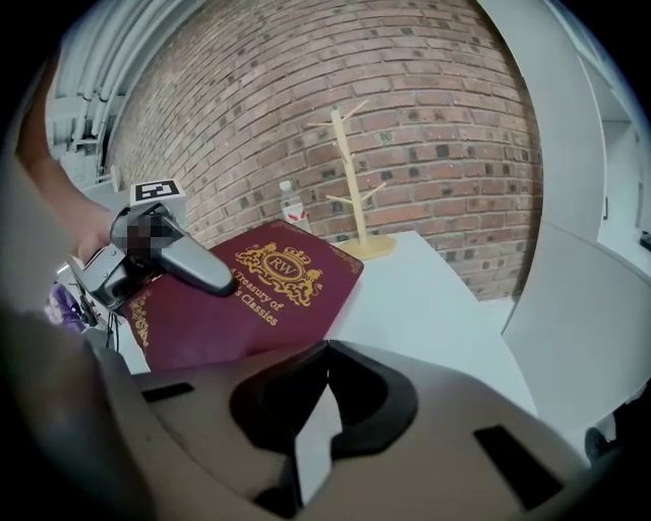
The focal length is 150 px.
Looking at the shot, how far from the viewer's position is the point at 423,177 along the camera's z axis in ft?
1.265

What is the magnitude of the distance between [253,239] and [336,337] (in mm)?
152

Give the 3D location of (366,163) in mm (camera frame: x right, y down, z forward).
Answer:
(115, -309, 406)

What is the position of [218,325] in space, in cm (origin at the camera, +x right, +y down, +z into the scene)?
(-8.1, 4.4, 9.5)

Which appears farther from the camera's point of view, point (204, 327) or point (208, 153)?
point (208, 153)

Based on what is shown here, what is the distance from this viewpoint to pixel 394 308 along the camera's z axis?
0.193 metres

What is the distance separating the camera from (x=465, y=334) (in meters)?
0.124

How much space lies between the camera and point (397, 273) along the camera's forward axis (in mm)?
264

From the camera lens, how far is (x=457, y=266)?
481mm

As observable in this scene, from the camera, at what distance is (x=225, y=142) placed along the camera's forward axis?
1.435 feet

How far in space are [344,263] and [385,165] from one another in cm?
39.0

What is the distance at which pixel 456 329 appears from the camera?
13.4cm

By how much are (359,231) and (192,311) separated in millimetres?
358

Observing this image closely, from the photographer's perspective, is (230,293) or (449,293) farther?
(449,293)

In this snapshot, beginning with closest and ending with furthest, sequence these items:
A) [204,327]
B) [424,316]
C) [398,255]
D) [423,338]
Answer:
[204,327] → [423,338] → [424,316] → [398,255]

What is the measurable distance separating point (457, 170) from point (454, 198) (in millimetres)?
91

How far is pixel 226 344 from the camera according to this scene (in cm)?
9.0

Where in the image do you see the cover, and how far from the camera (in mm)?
[275, 296], 130 mm
